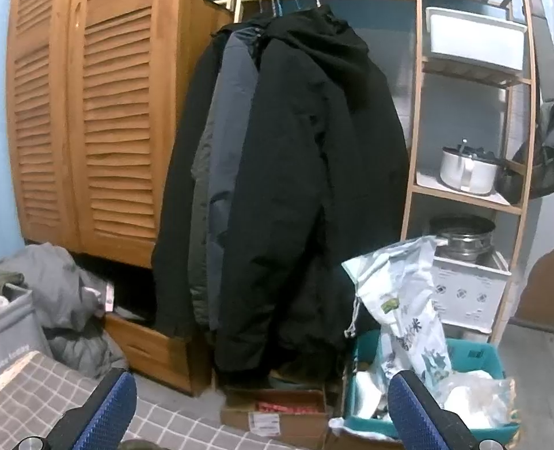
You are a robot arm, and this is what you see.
Q: Give me the depth of the point at (249, 395).
A: about 35 inches
Q: Which is closest to the camera between the point at (16, 339) and the point at (311, 434)?
A: the point at (16, 339)
Q: Based on this photo, what's the distance between the point at (249, 395) and the point at (88, 239)?
A: about 25 inches
Q: Find the depth of the point at (268, 218).
A: about 25 inches
